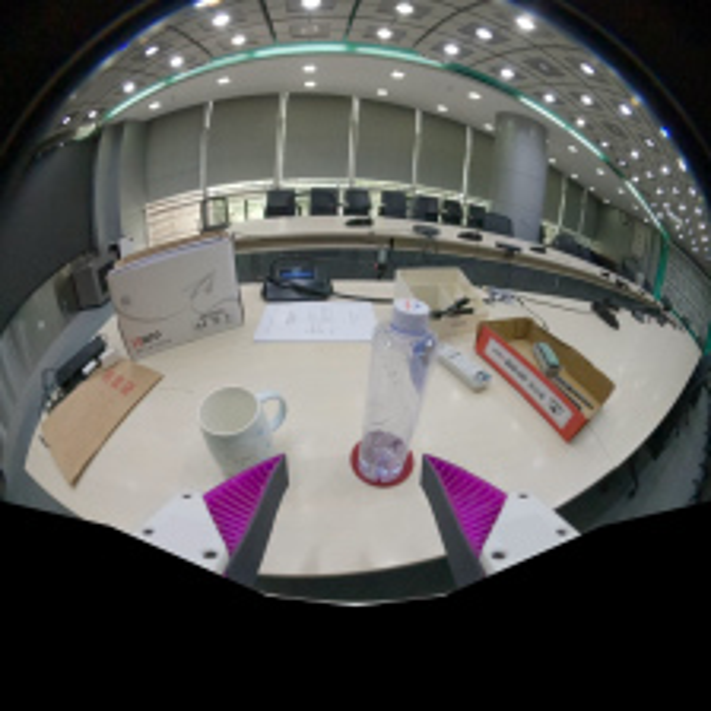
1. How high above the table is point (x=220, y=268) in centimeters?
16.3 cm.
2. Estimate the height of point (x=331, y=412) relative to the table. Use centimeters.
0.0 cm.
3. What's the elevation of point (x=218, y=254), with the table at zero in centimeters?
19.6 cm.
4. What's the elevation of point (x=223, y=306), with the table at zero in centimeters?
6.7 cm.
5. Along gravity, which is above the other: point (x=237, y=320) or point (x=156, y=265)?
Point (x=156, y=265).
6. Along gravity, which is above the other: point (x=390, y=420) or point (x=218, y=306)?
Point (x=390, y=420).
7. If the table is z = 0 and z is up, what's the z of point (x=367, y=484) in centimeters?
0.0 cm.
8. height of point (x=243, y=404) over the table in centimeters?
7.7 cm.
